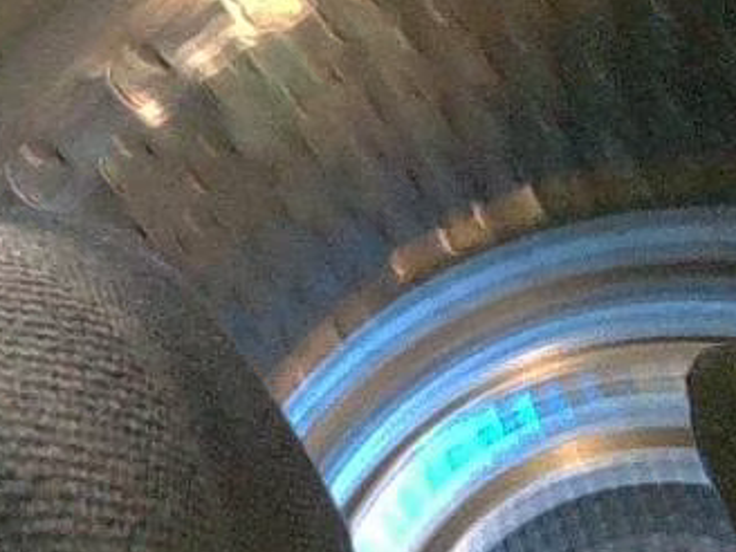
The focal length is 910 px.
> What's the camera depth reading for the spot at (692,52)?
399 millimetres
> Distance, the spot at (333,236) to the spot at (313,140)?
75 millimetres
> Which is farther from the spot the photo was taken from, the spot at (422,167) or the spot at (434,548)?
the spot at (434,548)
> Using depth, how far is the spot at (445,364) from the spot at (422,167)?
137 millimetres
> Quick sanity check: the spot at (333,236) more than 700 millimetres out from the camera? Yes or no?
no
